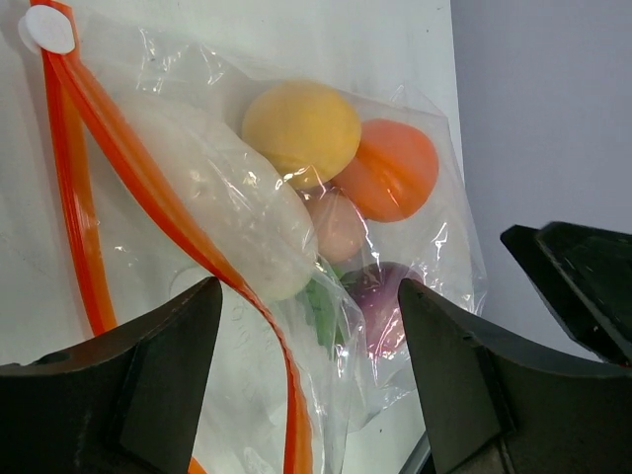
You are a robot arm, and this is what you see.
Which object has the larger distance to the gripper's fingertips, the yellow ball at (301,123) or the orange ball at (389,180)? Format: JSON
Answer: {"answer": "orange ball"}
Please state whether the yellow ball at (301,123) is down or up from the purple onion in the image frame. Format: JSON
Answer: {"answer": "up"}
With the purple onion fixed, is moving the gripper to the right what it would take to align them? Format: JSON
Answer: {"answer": true}
